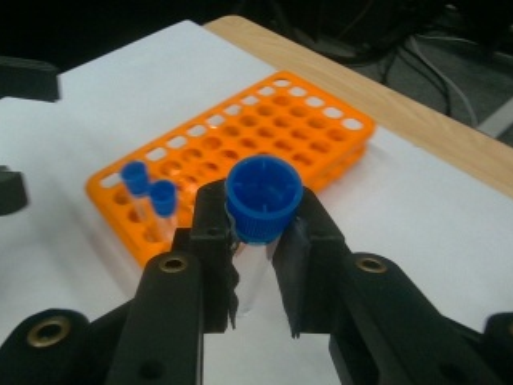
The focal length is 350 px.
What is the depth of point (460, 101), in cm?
137.7
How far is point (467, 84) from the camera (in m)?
1.444
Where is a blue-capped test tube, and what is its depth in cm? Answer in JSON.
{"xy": [133, 172], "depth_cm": 20.1}
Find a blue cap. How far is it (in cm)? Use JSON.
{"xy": [263, 186], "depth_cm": 8.7}
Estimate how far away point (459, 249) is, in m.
0.287
